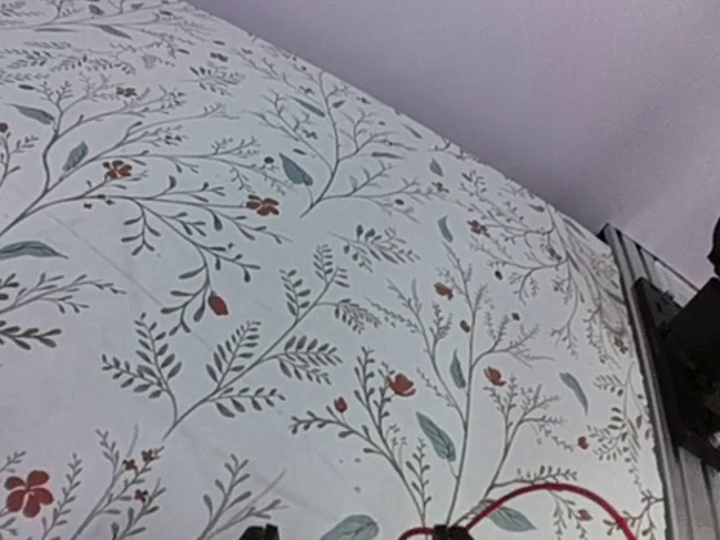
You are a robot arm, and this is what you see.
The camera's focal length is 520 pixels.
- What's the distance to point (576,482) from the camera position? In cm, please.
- 20.7 cm
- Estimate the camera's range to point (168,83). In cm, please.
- 32.2 cm
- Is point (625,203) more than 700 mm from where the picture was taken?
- No
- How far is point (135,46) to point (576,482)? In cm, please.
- 40.1 cm
